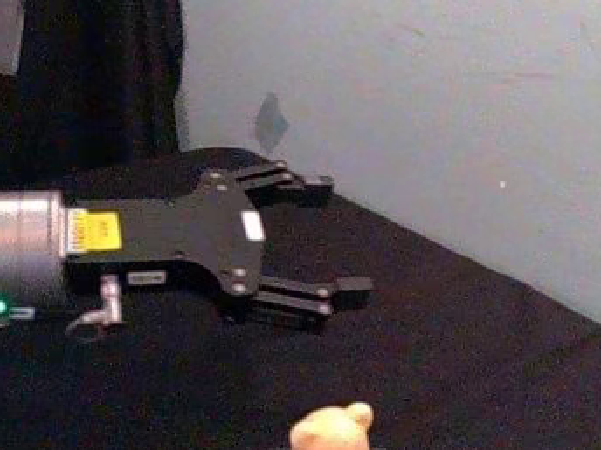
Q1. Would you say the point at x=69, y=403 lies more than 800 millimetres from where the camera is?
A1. no

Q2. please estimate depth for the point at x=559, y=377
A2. 457 millimetres

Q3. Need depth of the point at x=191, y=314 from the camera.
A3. 518 millimetres

